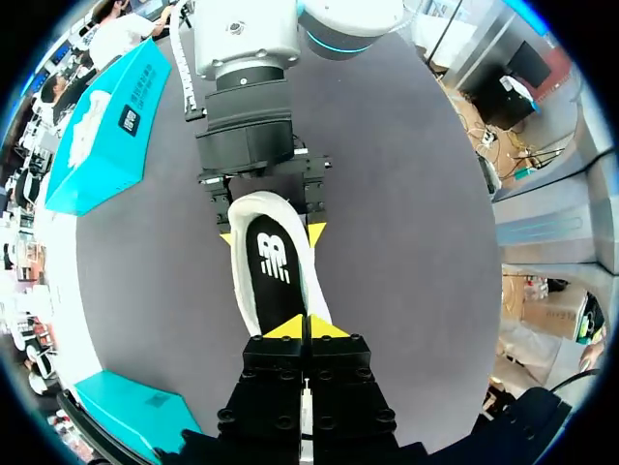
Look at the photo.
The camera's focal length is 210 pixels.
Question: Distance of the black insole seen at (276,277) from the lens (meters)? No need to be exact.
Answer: 0.23 meters

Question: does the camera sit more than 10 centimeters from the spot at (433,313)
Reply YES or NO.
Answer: YES

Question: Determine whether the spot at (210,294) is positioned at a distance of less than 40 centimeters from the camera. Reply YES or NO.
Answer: YES

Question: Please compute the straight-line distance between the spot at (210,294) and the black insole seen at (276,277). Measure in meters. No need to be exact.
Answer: 0.11 meters

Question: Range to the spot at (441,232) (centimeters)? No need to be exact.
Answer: 27 centimeters

